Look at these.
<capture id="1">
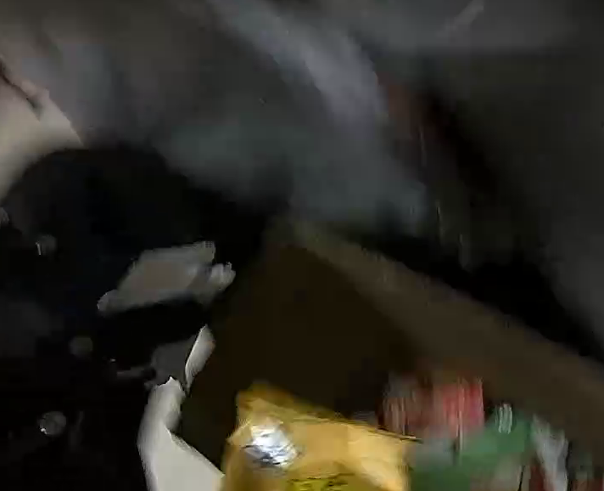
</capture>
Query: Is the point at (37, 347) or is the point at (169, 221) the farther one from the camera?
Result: The point at (169, 221)
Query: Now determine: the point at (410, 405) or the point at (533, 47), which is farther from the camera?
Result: The point at (410, 405)
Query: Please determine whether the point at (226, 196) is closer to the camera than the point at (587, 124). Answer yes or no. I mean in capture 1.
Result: No
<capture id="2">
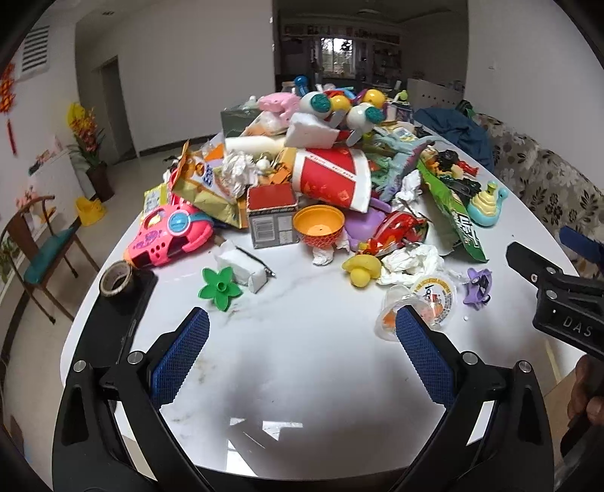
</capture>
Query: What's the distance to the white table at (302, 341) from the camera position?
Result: 17.5 cm
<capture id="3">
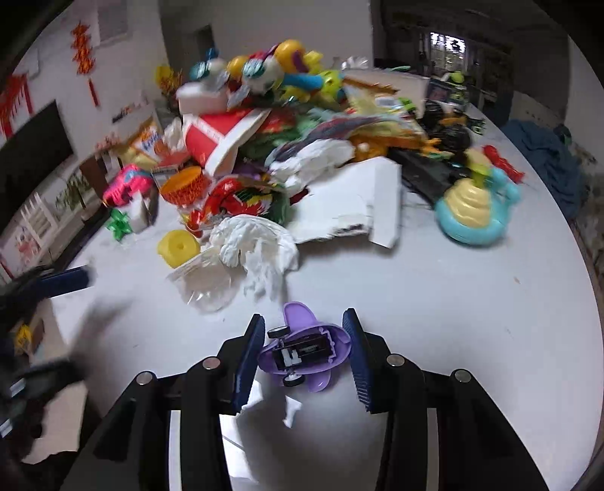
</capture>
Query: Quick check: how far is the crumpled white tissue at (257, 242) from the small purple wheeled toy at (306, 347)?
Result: 8.5 cm
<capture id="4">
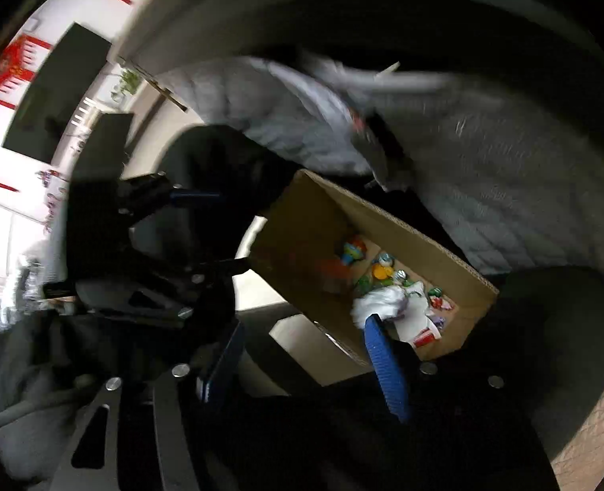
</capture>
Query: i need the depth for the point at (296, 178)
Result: 38.8 cm
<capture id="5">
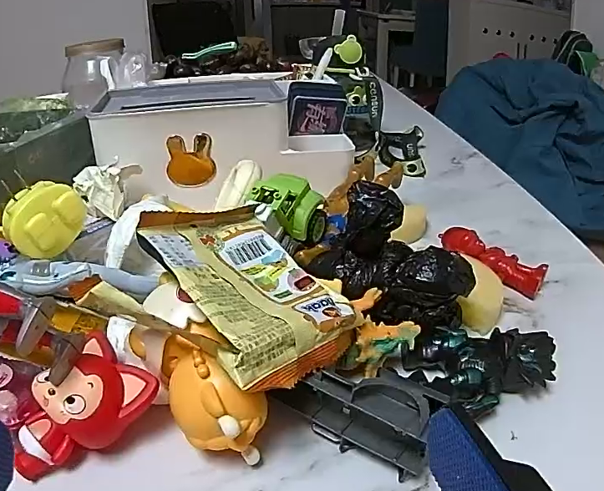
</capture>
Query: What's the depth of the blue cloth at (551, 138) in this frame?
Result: 125.2 cm
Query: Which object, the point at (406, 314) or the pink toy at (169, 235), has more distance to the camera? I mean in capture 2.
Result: The pink toy at (169, 235)
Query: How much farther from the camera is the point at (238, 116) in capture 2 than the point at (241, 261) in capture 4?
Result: 28.2 cm
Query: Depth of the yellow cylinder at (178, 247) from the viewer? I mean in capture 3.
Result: 16.7 cm
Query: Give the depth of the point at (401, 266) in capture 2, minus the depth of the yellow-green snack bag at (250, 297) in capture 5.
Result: -4.2 cm
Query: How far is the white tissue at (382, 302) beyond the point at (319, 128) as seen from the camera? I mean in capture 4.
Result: 34.5 cm
